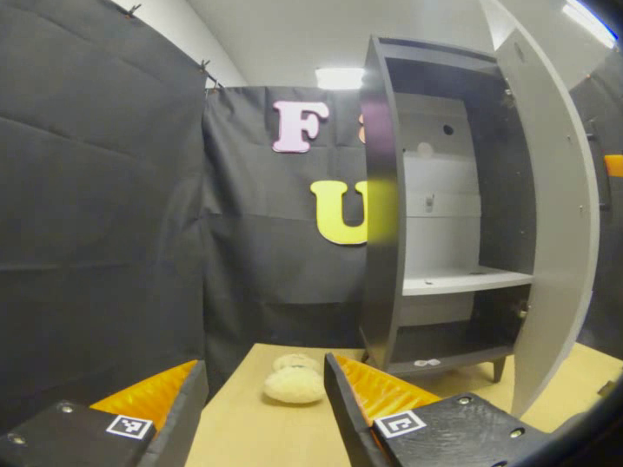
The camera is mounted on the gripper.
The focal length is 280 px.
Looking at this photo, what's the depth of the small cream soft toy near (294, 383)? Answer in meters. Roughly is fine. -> I'd estimate 0.61 m.
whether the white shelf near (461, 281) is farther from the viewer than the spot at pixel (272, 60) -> No
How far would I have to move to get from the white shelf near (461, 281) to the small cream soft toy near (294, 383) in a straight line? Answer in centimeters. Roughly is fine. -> Looks like 49 cm.
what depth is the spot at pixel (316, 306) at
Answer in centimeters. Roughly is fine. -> It's roughly 124 cm from the lens.
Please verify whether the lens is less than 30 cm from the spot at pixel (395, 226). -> No
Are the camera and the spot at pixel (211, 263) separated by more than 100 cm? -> Yes
